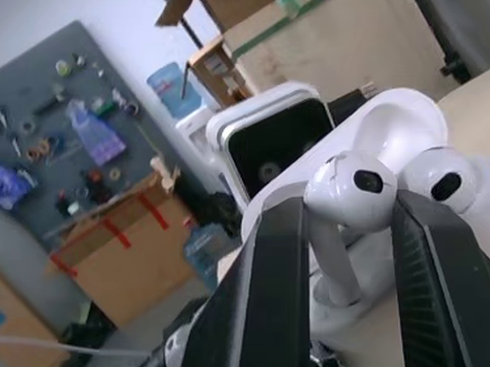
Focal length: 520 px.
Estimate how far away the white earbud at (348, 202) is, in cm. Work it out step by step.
Real span ≈ 2.5 cm
Edge pixels: (321, 271), (368, 155)
Span in pixels = √((368 − 321)² + (271 − 155)²) = 125 px
Distance = focal length × real span ÷ span in pixels = 520 × 2.5 ÷ 125 = 10.4 cm
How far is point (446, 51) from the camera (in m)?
1.003
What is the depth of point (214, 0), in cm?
96.6
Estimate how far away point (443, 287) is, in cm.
6.8
